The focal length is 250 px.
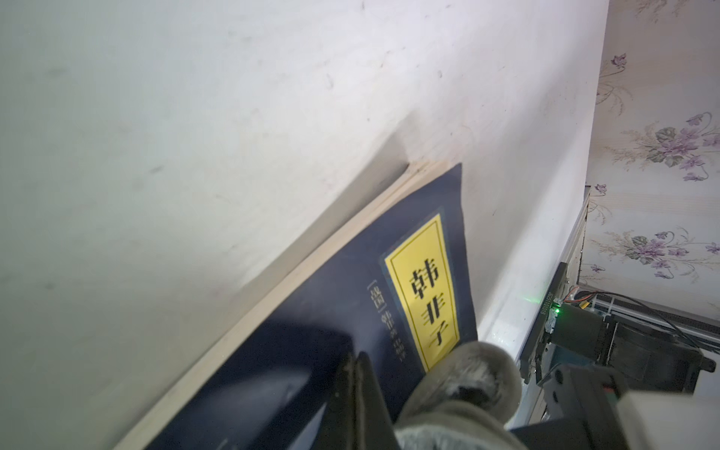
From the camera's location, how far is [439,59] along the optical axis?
0.109 meters

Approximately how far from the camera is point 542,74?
209 mm

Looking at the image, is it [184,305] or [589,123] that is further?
[589,123]

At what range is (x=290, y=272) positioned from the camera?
0.079 m

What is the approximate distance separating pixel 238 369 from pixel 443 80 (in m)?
0.131

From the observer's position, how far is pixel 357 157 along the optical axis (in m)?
0.087

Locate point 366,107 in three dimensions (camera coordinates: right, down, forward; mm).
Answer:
(4, -37, 86)

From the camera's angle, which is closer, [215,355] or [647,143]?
[215,355]

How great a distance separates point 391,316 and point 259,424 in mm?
61

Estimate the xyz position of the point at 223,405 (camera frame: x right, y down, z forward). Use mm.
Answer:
(-38, 49, 72)

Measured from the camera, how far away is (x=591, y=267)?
64.7cm

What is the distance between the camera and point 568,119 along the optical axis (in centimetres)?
30.5

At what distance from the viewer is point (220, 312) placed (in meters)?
0.068

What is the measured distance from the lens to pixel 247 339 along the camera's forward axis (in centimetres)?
7.1

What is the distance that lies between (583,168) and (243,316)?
1.963ft

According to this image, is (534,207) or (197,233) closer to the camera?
(197,233)

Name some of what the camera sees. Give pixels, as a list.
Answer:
- cloth [463,389]

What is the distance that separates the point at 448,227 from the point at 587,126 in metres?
0.455
